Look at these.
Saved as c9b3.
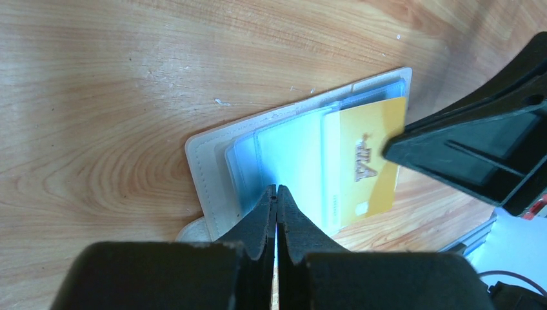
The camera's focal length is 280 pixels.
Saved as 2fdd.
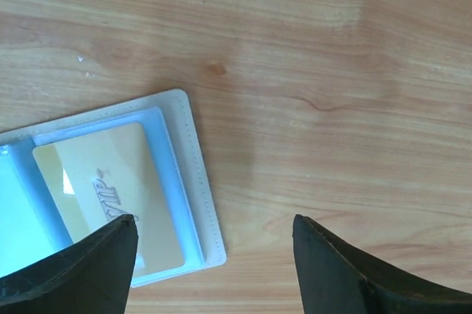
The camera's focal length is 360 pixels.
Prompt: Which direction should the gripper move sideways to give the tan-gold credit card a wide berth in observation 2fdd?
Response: right

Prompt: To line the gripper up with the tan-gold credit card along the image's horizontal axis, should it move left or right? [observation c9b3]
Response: right

